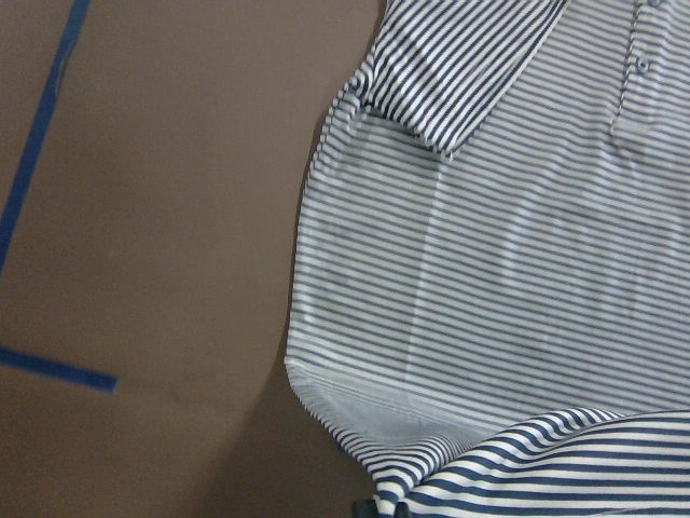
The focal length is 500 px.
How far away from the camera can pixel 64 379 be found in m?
0.320

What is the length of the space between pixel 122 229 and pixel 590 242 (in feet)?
1.081

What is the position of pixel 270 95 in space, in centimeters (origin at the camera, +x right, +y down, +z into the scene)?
(-5.4, -11.9, 35.8)

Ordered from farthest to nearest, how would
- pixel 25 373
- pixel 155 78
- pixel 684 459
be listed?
pixel 155 78 → pixel 25 373 → pixel 684 459

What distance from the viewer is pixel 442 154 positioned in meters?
0.363

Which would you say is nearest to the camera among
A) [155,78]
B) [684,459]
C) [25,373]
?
[684,459]

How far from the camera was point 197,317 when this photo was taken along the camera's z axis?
333 millimetres

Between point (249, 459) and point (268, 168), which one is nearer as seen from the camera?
point (249, 459)

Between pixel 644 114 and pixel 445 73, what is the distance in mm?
158

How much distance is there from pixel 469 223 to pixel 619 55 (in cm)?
18.4

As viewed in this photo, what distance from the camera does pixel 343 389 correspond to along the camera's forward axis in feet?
1.084

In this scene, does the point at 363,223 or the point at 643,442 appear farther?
the point at 363,223

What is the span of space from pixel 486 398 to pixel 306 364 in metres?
0.126

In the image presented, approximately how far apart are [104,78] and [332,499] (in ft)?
1.060

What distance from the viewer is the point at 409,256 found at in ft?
1.154

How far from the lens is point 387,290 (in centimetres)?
34.7

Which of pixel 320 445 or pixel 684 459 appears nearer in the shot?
pixel 684 459

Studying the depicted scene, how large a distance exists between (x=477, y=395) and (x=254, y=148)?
0.754 feet

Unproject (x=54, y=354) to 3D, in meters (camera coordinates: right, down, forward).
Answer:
(-0.187, 0.059, 0.321)

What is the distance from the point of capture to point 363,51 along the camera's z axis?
14.53 inches

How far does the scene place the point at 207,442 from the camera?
32.3 cm

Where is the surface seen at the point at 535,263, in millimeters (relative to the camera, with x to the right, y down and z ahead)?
(136, 1, 360)

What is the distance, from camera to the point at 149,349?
1.075 feet
